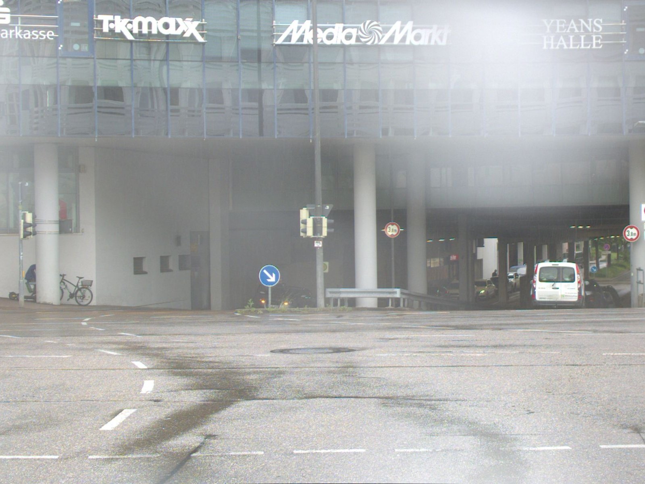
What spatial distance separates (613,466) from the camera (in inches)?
352

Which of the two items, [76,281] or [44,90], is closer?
[44,90]

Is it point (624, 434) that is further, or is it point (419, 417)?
point (419, 417)

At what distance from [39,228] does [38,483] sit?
36703 mm

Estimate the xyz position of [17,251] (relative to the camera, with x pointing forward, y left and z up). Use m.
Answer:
(48.88, 10.77, -0.35)

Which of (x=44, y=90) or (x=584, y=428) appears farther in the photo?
(x=44, y=90)

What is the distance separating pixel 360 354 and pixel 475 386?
499 centimetres

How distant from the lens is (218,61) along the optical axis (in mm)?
45963

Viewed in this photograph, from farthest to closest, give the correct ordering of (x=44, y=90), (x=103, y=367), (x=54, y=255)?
(x=54, y=255), (x=44, y=90), (x=103, y=367)

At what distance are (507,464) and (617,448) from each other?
1.15 m

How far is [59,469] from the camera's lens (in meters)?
9.09

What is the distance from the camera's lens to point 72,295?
47.6 metres

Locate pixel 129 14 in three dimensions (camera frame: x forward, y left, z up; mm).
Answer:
(44536, 6217, 7280)

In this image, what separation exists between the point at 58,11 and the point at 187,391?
31994 millimetres

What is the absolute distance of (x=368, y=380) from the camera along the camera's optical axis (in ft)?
50.1

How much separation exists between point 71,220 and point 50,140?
2.93 m

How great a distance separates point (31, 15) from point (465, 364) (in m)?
30.0

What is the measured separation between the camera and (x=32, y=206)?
4903 cm

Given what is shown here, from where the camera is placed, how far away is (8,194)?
160ft

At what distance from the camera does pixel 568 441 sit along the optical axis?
10046 millimetres

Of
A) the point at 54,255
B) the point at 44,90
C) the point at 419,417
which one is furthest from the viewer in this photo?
the point at 54,255

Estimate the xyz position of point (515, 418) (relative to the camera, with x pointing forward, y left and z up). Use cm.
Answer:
(1152, -161, -146)

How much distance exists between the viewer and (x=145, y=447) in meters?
10.1
